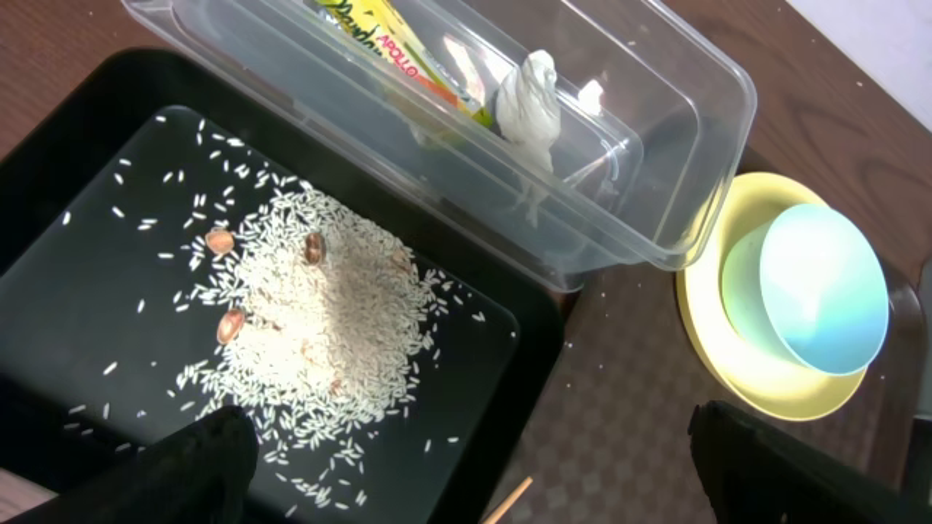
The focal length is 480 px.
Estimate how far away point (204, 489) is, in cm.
7.9
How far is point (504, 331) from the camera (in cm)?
30.6
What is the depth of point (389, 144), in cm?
27.6
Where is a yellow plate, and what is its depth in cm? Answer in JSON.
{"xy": [784, 387], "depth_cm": 35.7}
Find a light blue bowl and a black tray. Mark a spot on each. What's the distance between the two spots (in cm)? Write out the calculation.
Light blue bowl: at (804, 286), depth: about 37.4 cm
Black tray: at (147, 80), depth: about 25.3 cm
Difference in the image plane: about 45.7 cm
Depth difference = 37.4 - 25.3 = 12.1 cm
Total distance = sqrt(difference in the image plane^2 + depth difference^2) = sqrt(45.7^2 + 12.1^2) = 47.3 cm
